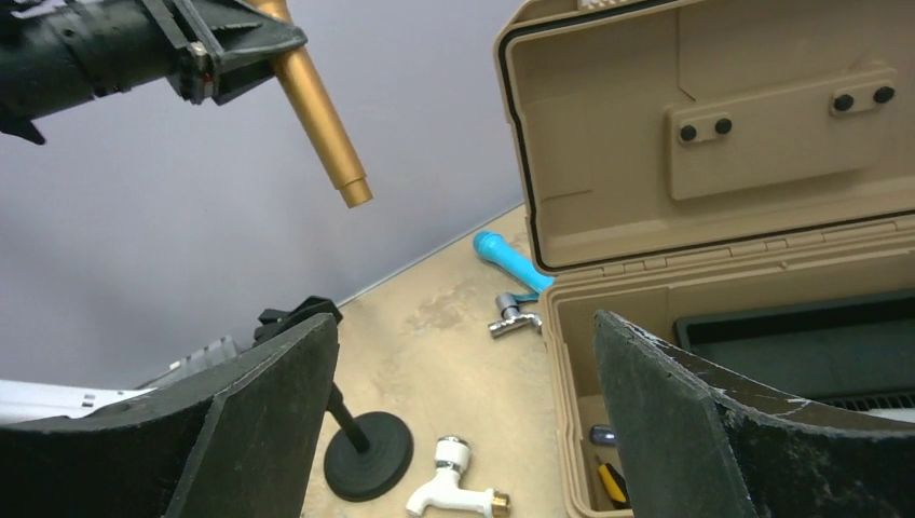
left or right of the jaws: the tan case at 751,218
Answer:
Right.
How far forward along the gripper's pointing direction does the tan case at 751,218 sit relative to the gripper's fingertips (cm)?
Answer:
25.3 cm.
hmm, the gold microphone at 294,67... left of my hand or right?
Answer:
Left.
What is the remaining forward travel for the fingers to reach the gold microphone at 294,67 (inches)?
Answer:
11.9 in.
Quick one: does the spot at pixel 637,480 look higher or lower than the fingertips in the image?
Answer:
Lower.
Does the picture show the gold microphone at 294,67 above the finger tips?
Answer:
Yes.
